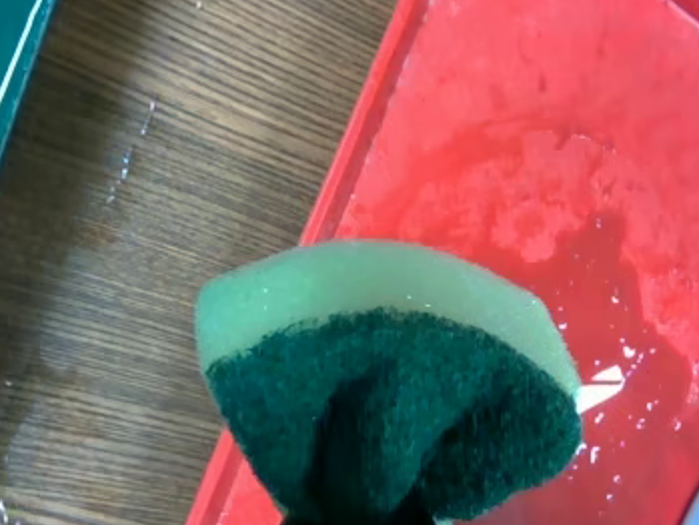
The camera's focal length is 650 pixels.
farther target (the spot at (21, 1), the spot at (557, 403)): The spot at (21, 1)
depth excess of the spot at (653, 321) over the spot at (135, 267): 0.064 meters
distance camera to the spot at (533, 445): 0.085 meters
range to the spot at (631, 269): 0.251 meters
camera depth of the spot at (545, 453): 0.086 meters
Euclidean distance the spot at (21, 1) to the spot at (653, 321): 0.243 meters
